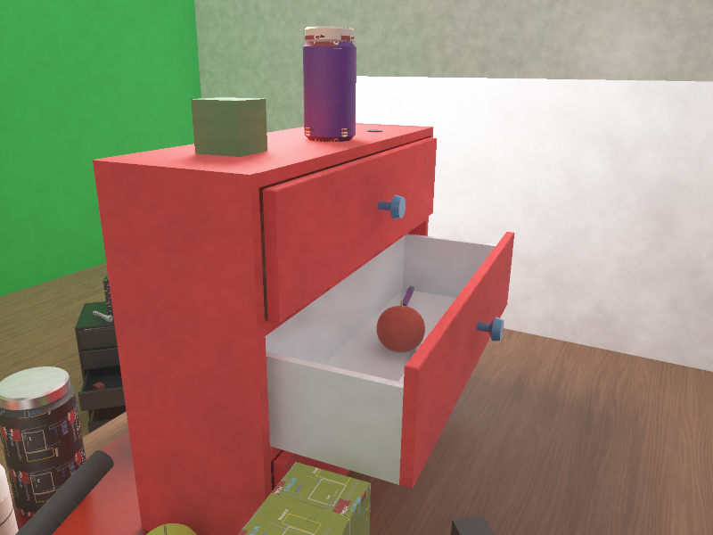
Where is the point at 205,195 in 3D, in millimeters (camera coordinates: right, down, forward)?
(-122, -58, 462)

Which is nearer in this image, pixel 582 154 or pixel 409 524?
pixel 409 524

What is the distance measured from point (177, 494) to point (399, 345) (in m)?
0.293

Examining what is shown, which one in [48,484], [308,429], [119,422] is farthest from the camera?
[119,422]

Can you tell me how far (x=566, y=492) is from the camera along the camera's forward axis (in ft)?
2.266

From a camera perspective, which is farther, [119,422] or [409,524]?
[119,422]

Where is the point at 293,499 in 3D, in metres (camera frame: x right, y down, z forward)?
(-0.049, 0.182, 0.451)

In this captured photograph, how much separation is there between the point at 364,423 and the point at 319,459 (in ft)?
0.218

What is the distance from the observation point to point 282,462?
0.540m

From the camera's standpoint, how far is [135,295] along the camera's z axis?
0.528 m

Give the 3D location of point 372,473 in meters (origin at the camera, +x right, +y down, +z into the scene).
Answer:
(0.014, 0.179, 0.500)

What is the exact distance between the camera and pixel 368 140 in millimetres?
679

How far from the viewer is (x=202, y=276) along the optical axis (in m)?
0.488

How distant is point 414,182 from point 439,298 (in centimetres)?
20.6

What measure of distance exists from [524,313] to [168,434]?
749mm

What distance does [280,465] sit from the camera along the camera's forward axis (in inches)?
21.25

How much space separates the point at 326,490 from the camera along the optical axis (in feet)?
1.512

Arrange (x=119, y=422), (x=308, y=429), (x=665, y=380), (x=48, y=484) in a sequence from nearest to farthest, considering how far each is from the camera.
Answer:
(x=308, y=429)
(x=48, y=484)
(x=119, y=422)
(x=665, y=380)

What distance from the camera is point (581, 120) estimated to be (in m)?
0.967

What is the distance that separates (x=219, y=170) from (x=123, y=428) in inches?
20.08

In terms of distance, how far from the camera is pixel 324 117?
644mm

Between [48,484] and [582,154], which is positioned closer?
[48,484]

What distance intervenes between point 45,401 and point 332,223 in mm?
358
